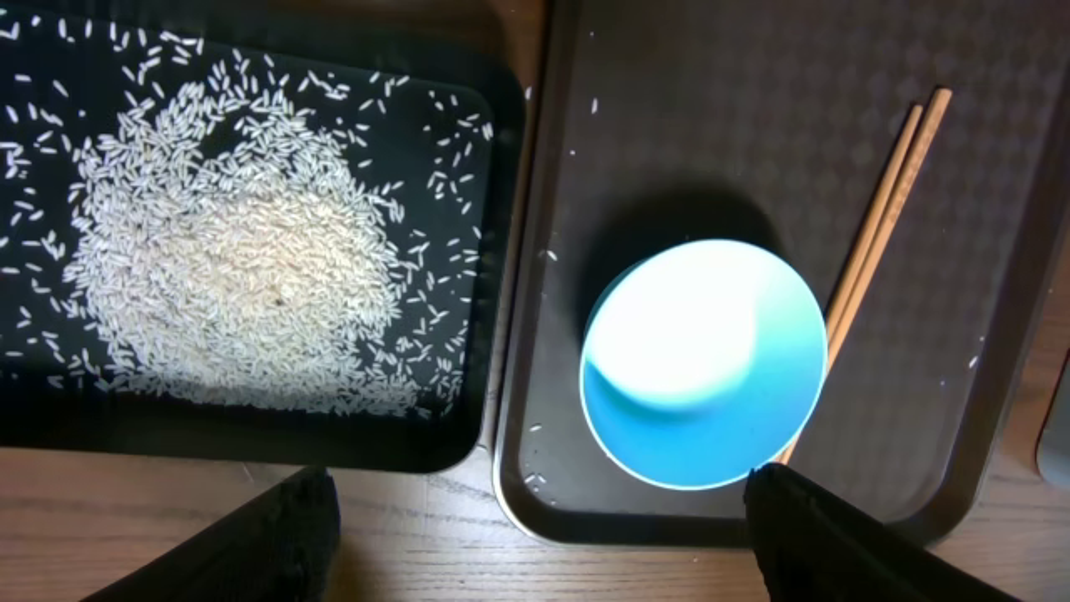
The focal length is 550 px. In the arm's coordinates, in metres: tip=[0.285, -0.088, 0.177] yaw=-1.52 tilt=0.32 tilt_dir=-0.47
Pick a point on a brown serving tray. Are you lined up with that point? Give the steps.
Brown serving tray: at (756, 92)
Going straight down, the gripper lands at: (477, 303)
Offset right in the image ≈ 0.142 m
Offset up in the image ≈ 0.106 m
Image right, in the arm's axes = (cos(yaw), sin(yaw)) = (cos(-1.52), sin(-1.52)) = (0.051, -0.999)
Image up, in the arm's axes = (-sin(yaw), cos(yaw)) = (0.999, 0.051)
Move = offset right · image right + offset up · image up = 0.142 · (0.051, -0.999) + 0.106 · (0.999, 0.051) = (0.113, -0.136) m
Target = tip + move = (0.285, -0.088) + (0.113, -0.136) = (0.398, -0.224) m
Length of the move = √(0.113² + (-0.136)²) = 0.177 m
Lined up (within 0.02 m)? 0.177 ≥ 0.02, so no
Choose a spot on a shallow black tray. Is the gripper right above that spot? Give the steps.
Shallow black tray: at (91, 420)
Going straight down, the gripper lands at: (477, 303)
Offset right in the image ≈ -0.179 m
Offset up in the image ≈ -0.049 m
Image right, in the arm's axes = (cos(yaw), sin(yaw)) = (cos(-1.52), sin(-1.52)) = (0.051, -0.999)
Image up, in the arm's axes = (-sin(yaw), cos(yaw)) = (0.999, 0.051)
Move = offset right · image right + offset up · image up = -0.179 · (0.051, -0.999) + (-0.049) · (0.999, 0.051) = (-0.058, 0.176) m
Target = tip + move = (0.285, -0.088) + (-0.058, 0.176) = (0.227, 0.088) m
Length of the move = √((-0.058)² + 0.176²) = 0.185 m
Lined up (within 0.02 m)? 0.185 ≥ 0.02, so no
